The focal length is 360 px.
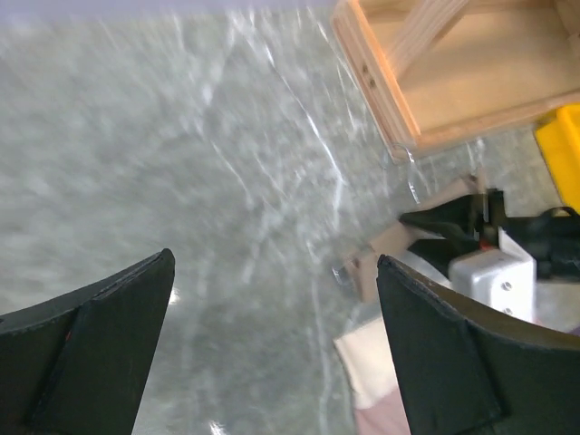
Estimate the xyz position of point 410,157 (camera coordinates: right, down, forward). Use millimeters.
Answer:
(164, -85, 480)

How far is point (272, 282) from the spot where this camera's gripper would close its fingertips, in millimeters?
243

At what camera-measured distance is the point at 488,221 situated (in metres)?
0.303

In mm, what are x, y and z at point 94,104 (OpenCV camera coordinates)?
(-206, -122, 373)

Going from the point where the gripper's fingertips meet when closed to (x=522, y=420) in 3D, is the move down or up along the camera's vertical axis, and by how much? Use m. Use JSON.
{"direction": "down", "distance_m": 0.016}

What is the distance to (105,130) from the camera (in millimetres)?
370

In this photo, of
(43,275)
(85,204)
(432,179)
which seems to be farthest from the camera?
(432,179)

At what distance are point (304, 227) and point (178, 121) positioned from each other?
0.614ft

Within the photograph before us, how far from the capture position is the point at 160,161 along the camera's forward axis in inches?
14.98

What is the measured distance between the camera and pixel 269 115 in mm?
440

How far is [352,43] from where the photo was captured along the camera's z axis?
0.484 m

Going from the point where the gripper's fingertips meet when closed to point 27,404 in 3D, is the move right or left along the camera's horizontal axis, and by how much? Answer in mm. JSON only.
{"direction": "left", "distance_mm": 45}

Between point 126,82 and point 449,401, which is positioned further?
point 126,82

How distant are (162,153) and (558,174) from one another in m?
0.610

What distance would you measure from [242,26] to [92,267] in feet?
1.141

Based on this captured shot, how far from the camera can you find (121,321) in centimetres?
10.5

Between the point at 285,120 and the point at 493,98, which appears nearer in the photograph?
the point at 285,120

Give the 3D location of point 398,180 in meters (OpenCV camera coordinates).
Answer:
(0.148, -0.053, 0.479)

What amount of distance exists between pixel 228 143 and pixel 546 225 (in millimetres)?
319

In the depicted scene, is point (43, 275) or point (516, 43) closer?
point (43, 275)

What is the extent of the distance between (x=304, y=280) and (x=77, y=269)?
22.8 cm

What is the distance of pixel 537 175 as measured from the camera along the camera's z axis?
57.6 cm

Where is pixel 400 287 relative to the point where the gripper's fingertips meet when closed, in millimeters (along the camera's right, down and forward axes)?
(42, 5, -33)

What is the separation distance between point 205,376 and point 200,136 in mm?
255

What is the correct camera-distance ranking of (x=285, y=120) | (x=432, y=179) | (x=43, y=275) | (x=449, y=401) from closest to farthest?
(x=449, y=401)
(x=43, y=275)
(x=285, y=120)
(x=432, y=179)

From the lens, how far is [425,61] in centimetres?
55.0

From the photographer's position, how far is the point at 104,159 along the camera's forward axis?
362 millimetres
